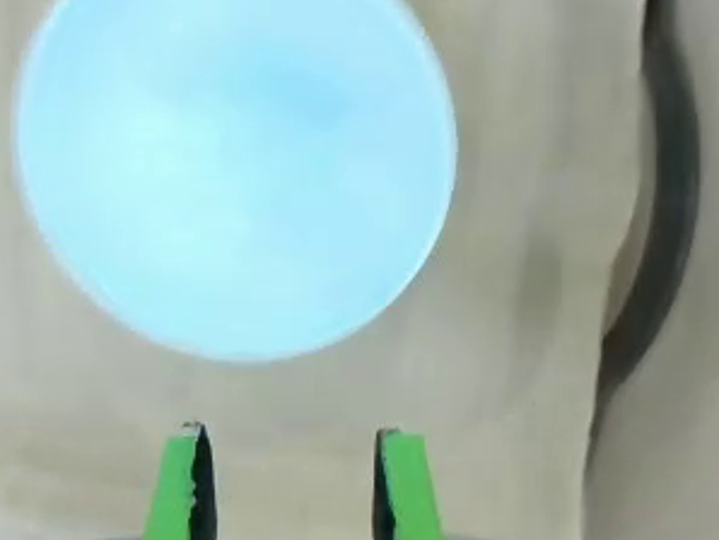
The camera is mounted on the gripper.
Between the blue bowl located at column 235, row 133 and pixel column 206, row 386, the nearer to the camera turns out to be the blue bowl located at column 235, row 133.
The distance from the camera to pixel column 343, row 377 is 28.8cm.
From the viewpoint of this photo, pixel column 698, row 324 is 27.4cm away.
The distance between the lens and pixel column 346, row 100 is 20.9cm.
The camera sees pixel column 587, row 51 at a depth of 24.2cm.
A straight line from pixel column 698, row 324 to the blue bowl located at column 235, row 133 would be 16.2cm long.
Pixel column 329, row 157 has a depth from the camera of 21.4cm.
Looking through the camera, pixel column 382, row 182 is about 21.5cm away.
